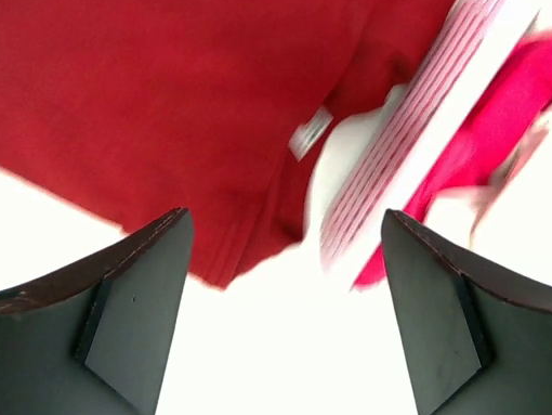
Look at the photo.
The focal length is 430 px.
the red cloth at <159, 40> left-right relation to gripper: Left.
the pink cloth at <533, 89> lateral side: Right.
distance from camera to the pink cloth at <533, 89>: 25.5cm.
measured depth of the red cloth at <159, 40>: 24.8cm.
